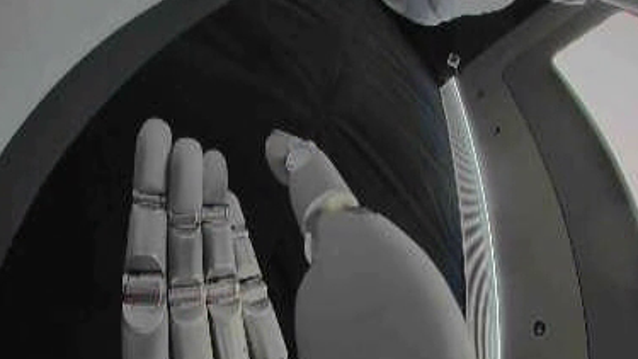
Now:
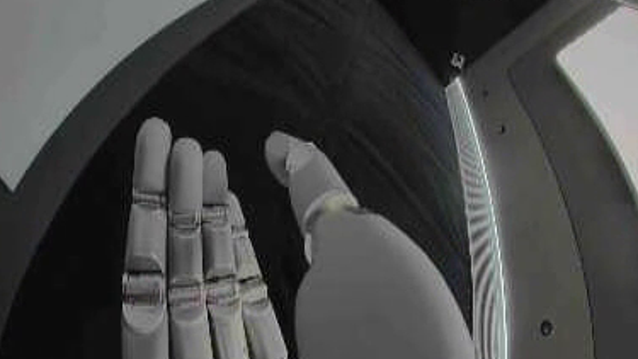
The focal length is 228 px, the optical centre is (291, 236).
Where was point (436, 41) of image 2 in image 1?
[431, 41]
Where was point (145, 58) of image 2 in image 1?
[127, 42]
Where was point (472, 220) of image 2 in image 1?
[465, 217]
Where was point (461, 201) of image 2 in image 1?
[455, 200]
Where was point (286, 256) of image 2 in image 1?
[277, 253]
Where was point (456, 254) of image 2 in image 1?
[452, 253]
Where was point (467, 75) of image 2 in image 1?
[462, 76]
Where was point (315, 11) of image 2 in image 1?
[310, 7]
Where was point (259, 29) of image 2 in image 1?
[253, 24]
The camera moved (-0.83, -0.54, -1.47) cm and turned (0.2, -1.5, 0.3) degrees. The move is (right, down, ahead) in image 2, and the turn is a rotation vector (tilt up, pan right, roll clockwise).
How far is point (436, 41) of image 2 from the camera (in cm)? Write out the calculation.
Match in image 1: (431, 41)
Lens distortion: too large to triangulate
Estimated depth ~ 207.8 cm
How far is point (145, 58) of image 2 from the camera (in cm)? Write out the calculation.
Match in image 1: (127, 42)
Lens distortion: too large to triangulate
Estimated depth ~ 17.3 cm
